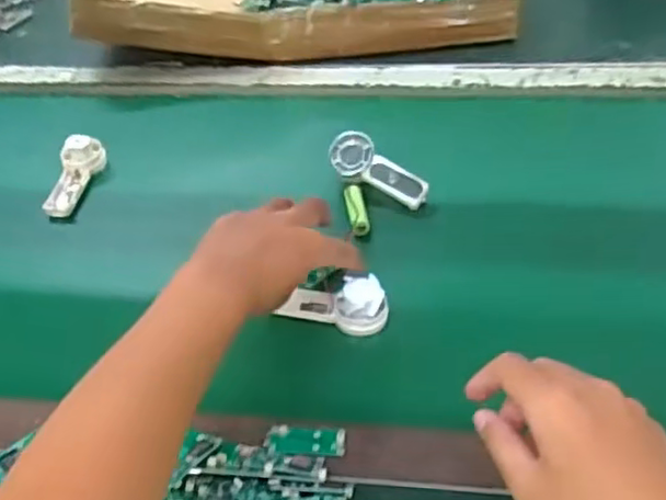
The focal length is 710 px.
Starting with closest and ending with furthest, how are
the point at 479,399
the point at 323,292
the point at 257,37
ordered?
the point at 479,399
the point at 323,292
the point at 257,37

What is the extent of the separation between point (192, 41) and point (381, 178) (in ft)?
0.99

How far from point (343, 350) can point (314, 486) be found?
0.12 m

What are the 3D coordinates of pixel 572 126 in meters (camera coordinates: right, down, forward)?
(0.223, -0.111, 0.698)

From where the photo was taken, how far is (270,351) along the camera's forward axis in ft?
1.66

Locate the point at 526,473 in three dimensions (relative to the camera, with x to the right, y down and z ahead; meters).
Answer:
(0.094, 0.109, 0.336)

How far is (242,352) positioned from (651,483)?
283mm

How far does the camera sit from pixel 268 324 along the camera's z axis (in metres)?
0.52

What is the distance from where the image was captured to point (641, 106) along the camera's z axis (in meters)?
0.70

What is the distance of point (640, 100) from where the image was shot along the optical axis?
0.70 m

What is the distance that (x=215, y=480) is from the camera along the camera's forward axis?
427 millimetres

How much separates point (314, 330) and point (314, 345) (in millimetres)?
13

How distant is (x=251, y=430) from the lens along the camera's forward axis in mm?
464

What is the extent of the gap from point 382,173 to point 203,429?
0.926ft

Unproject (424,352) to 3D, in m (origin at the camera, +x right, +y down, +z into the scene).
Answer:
(0.068, 0.078, 0.526)

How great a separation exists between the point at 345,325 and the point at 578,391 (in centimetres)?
21.3

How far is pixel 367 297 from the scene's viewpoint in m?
0.51

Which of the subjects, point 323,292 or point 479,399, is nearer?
point 479,399

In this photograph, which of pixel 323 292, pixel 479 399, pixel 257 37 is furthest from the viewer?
pixel 257 37

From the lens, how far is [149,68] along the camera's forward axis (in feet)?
2.62

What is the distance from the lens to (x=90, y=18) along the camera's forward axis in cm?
75.7

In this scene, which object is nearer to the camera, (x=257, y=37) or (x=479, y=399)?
(x=479, y=399)
